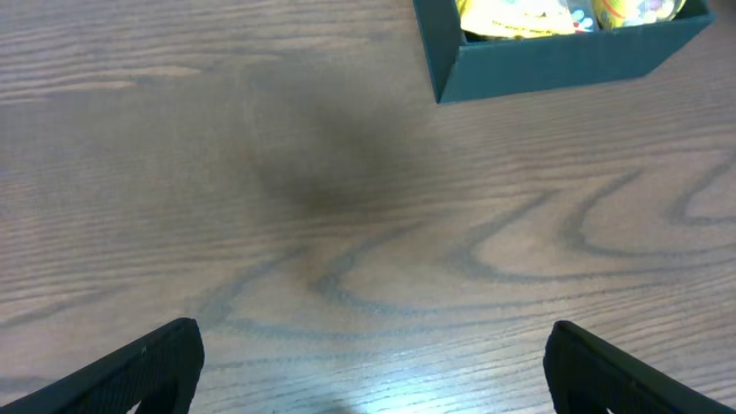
- Estimate the distance from the fingertips to the small blue box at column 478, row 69.
- About 25.5 cm straight-line.
